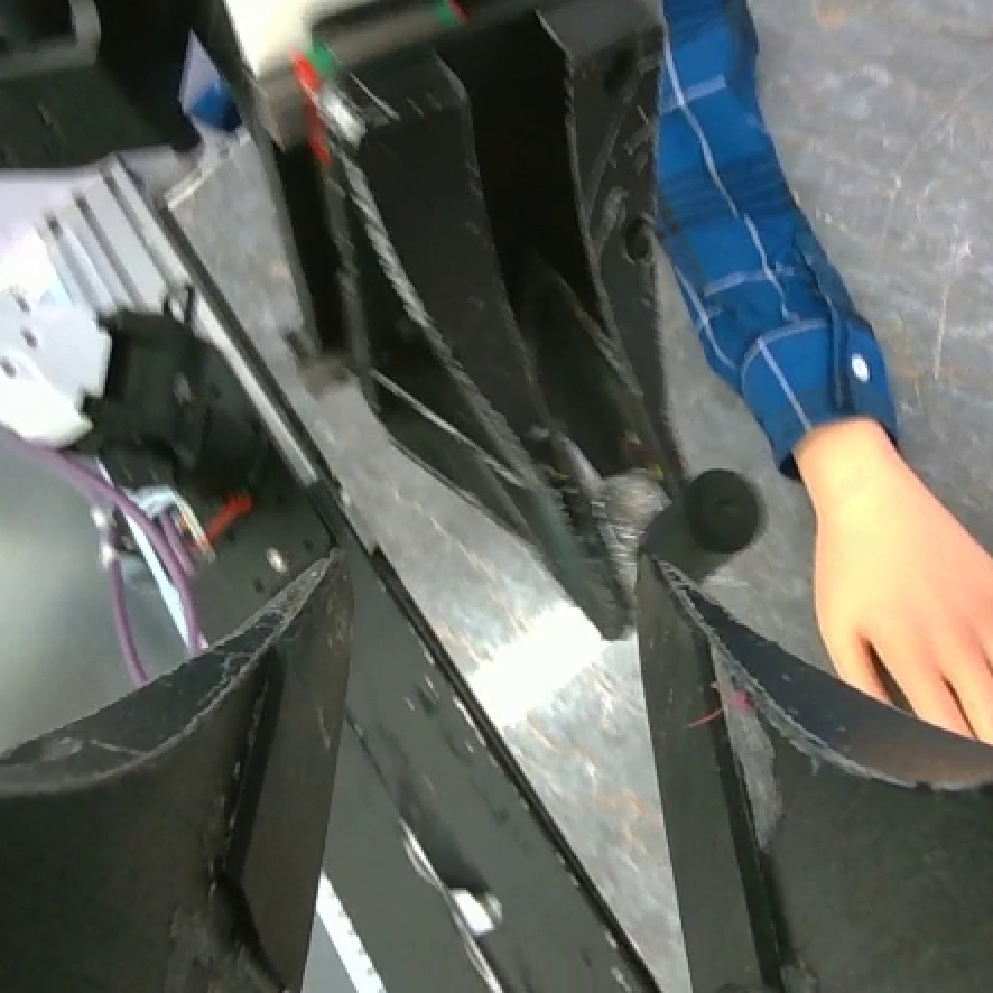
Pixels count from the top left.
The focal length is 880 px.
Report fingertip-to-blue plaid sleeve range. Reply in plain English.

Estimated at 35.5cm.

